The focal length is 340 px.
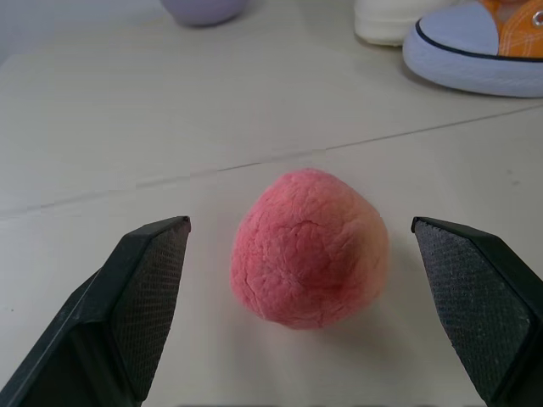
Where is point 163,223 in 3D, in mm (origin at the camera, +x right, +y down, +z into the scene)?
(-30, 5, 94)

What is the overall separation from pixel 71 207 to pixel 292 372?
193mm

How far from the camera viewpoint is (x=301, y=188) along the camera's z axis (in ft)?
0.436

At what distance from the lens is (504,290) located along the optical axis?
63 mm

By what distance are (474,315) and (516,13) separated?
0.888ft

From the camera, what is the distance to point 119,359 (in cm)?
6.1

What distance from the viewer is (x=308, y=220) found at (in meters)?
0.124

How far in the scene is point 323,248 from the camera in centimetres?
12.0

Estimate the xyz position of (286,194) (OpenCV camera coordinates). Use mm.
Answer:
(6, -4, 134)

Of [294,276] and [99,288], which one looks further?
[294,276]

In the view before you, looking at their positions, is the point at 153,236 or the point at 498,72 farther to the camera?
the point at 498,72

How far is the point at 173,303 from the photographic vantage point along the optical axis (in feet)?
0.293

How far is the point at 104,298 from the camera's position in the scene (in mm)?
60

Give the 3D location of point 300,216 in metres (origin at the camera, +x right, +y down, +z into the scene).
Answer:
(0.011, 0.004, 0.126)

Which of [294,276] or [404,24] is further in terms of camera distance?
[404,24]

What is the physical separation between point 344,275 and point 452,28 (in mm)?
233

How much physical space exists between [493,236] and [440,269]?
0.017 meters

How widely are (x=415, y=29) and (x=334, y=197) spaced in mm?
217

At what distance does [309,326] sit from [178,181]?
0.481 ft

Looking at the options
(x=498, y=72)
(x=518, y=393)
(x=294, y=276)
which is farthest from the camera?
(x=498, y=72)

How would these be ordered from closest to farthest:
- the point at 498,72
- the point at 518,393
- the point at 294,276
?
1. the point at 518,393
2. the point at 294,276
3. the point at 498,72

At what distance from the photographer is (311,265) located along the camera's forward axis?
0.120m

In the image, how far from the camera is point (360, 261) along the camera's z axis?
0.122m
